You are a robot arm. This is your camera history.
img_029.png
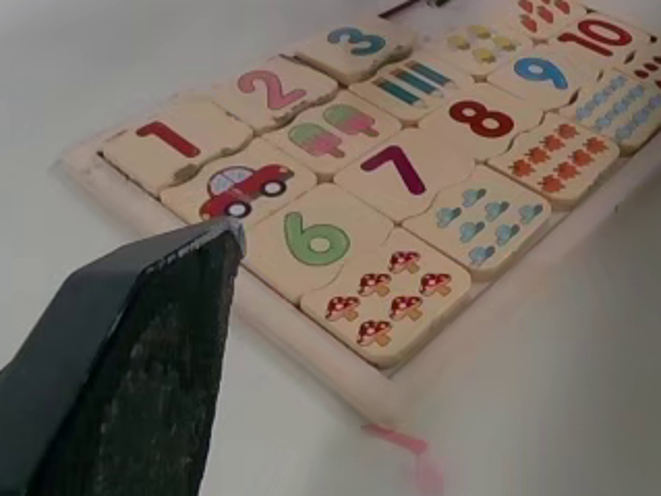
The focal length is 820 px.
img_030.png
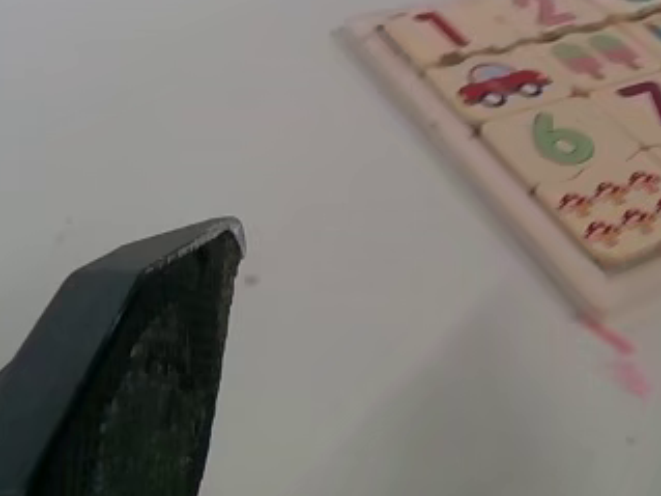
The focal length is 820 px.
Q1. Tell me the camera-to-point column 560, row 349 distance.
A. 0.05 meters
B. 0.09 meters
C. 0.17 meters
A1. C

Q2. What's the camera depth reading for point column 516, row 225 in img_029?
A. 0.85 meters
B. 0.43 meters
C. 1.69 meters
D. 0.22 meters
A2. D

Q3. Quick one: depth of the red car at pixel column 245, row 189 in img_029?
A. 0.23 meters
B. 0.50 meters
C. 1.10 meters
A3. A

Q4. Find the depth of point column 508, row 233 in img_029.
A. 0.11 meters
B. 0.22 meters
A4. B

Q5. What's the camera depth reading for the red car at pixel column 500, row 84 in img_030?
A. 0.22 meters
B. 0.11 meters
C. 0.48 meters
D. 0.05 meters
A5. A

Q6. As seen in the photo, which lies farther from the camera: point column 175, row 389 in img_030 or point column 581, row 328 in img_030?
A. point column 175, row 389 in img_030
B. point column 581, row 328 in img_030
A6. B

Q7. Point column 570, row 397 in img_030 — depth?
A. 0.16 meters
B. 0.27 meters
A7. A

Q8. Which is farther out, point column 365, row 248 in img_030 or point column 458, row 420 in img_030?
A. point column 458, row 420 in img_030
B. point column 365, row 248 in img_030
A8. B

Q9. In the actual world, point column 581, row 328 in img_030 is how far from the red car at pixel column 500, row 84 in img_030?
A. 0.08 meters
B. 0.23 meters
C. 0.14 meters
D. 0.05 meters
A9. A

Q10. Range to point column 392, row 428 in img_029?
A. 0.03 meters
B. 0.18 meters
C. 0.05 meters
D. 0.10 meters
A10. B

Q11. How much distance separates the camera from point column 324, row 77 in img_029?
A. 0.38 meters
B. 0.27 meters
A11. B

